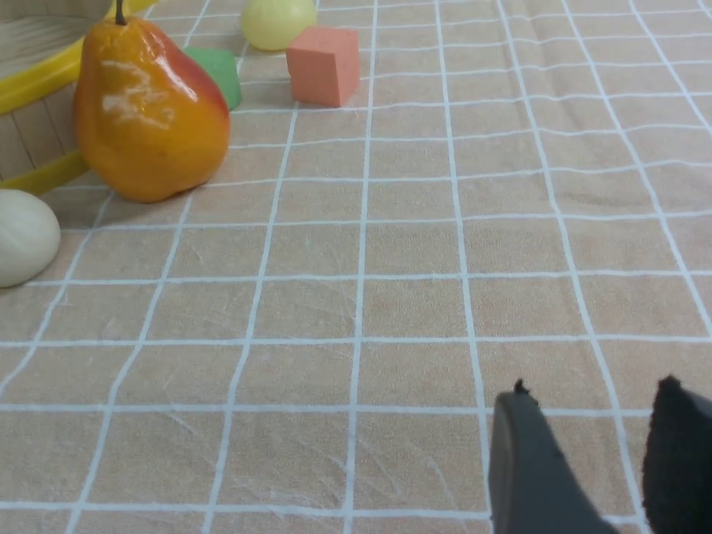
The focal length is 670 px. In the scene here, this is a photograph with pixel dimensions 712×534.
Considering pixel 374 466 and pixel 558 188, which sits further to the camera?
pixel 558 188

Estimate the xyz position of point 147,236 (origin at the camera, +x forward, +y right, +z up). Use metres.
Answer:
(0.358, -0.112, 0.016)

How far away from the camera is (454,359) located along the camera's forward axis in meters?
0.283

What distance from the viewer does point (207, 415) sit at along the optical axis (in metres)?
0.269

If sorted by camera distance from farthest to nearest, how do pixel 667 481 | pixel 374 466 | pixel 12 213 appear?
pixel 12 213
pixel 374 466
pixel 667 481

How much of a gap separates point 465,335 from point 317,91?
21.9 cm

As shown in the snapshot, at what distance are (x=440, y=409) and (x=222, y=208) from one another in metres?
0.175

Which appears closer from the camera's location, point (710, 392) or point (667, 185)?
point (710, 392)

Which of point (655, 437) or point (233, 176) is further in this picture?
point (233, 176)

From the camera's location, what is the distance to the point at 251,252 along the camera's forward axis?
343 mm

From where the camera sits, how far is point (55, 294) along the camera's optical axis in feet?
1.080

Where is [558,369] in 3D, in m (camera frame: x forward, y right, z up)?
(0.275, 0.082, -0.042)

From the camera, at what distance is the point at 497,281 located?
31.4 cm

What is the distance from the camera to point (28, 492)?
24.8 cm

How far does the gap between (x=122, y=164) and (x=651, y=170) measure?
27.9cm

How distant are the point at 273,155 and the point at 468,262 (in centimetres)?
14.8

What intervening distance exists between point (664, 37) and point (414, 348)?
0.326m

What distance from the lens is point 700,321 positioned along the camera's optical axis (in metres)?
0.289

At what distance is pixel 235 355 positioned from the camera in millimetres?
292

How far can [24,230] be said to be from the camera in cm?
32.5

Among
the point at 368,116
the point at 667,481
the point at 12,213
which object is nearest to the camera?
the point at 667,481

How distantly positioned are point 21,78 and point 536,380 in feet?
0.995

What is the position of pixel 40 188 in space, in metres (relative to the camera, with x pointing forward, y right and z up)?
(0.392, -0.186, 0.046)
